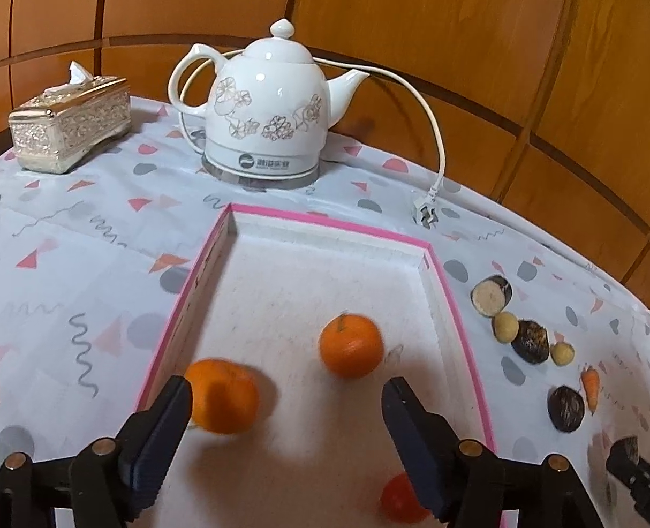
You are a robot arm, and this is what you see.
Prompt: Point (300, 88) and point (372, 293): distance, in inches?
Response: 8.9 inches

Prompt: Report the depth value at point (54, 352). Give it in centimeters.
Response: 15.2 centimeters

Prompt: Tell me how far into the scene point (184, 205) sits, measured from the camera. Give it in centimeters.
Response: 30.6 centimeters

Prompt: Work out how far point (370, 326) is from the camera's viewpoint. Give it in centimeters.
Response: 19.3 centimeters

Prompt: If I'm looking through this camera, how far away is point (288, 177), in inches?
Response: 14.8 inches

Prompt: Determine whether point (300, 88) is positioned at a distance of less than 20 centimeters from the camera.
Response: no

